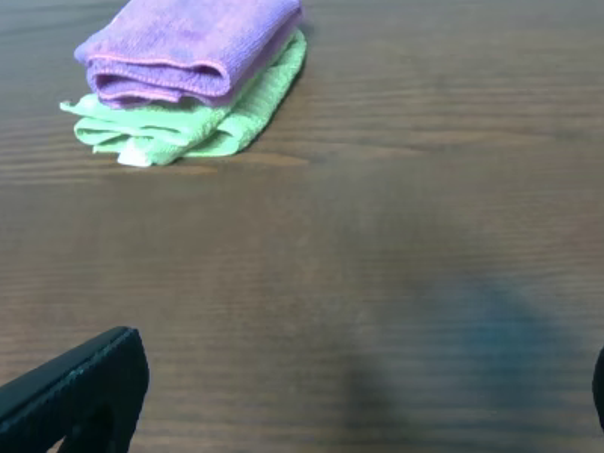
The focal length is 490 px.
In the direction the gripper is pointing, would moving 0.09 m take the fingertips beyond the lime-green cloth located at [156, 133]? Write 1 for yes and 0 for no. 0
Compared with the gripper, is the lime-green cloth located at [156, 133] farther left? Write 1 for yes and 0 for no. 1
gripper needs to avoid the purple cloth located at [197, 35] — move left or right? right
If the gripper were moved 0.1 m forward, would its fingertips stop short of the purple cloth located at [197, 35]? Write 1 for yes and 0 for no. 1
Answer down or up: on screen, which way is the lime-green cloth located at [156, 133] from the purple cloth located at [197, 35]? down
